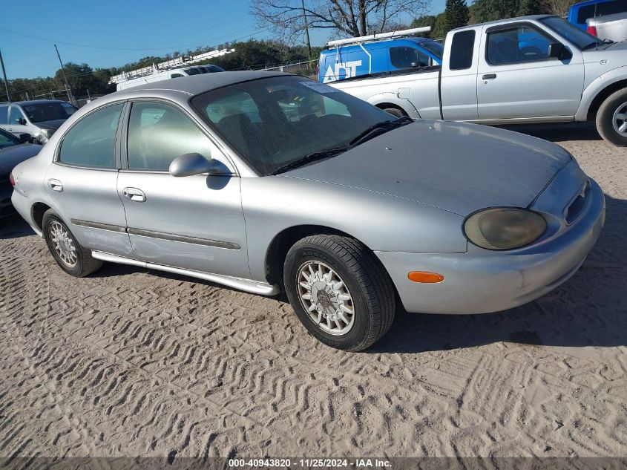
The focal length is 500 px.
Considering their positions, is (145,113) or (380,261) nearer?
(380,261)

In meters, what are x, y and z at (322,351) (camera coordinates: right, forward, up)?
(0.05, 3.10, -0.72)

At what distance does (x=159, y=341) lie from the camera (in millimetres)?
3521

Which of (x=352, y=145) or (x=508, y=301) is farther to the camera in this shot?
(x=352, y=145)

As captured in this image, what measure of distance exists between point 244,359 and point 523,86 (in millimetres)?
5679

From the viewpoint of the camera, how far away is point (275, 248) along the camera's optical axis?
10.2 ft

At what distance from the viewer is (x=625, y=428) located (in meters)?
2.17

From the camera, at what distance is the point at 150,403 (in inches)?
114

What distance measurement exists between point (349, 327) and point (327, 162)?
1012mm

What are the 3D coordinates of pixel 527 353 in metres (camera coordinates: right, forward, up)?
(1.17, 2.76, -0.65)

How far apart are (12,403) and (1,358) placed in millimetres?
672

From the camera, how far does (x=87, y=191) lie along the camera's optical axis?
4.07m

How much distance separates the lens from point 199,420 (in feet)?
8.84

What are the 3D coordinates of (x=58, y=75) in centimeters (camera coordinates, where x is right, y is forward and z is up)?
(-2753, 5434, 1721)

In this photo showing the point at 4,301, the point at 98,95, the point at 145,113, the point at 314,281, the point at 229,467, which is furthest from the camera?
the point at 98,95

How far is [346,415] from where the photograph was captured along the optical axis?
2.54 metres

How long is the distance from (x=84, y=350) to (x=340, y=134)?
7.77 ft

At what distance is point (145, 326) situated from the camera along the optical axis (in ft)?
12.3

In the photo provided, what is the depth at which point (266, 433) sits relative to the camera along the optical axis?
2520mm

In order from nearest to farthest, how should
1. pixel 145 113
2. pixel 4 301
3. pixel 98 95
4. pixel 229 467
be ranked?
pixel 229 467, pixel 145 113, pixel 4 301, pixel 98 95

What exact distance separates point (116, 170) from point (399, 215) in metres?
2.35

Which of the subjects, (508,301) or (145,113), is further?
(145,113)

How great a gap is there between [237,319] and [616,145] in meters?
5.47
